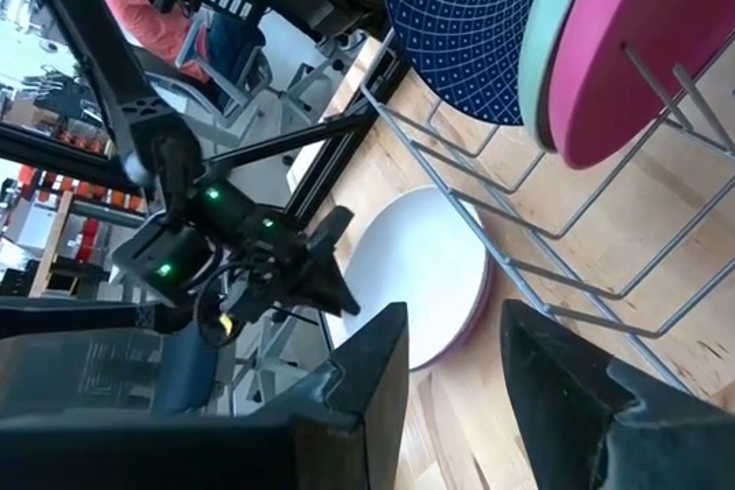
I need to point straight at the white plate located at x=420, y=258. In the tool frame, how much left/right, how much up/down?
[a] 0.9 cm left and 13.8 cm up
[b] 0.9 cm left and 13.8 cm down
[b] 0.9 cm left and 13.8 cm down
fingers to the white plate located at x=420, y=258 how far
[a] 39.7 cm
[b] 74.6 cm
[a] 39.7 cm
